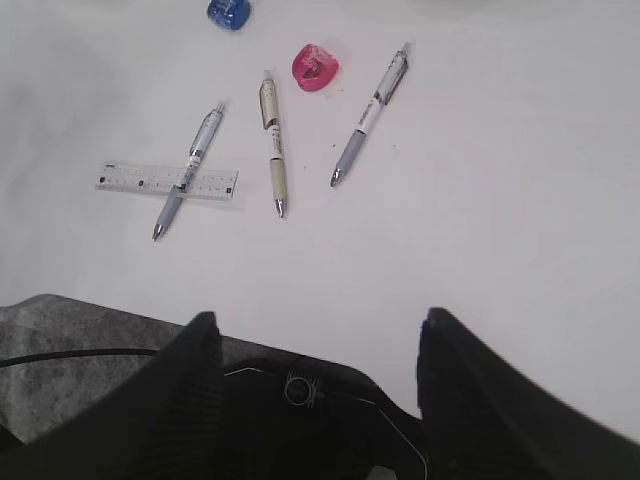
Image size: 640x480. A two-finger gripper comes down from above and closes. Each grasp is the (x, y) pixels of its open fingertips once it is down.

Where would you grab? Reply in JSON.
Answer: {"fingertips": [[286, 87], [346, 54]]}

